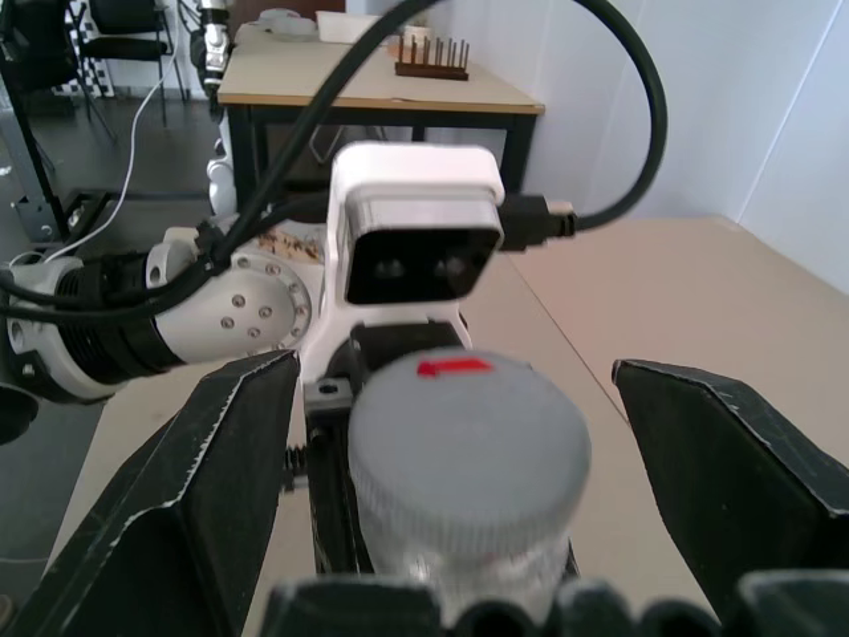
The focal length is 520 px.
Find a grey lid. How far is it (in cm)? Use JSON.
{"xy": [470, 461], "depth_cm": 9.3}
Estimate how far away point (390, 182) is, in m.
0.136
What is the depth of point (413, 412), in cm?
10.4
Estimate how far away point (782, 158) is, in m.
0.706
